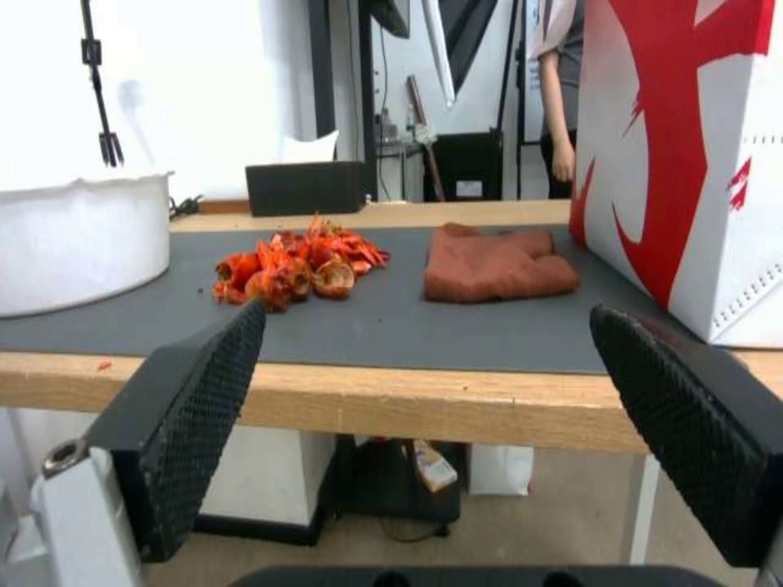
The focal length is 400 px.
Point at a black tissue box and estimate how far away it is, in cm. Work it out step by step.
Location: (298, 188)
Opposite edges: (248, 191), (360, 186)
Size in pixels = √((360 − 248)² + (191 − 186)²) = 112 px
Real size ≈ 23.4 cm
Depth = focal length × real size / size in pixels = 400 × 23.4 / 112 = 83.6 cm
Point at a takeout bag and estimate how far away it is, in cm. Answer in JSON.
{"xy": [678, 200], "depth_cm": 27.6}
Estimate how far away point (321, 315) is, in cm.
33.1
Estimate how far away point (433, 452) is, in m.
1.29
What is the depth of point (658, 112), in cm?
29.1
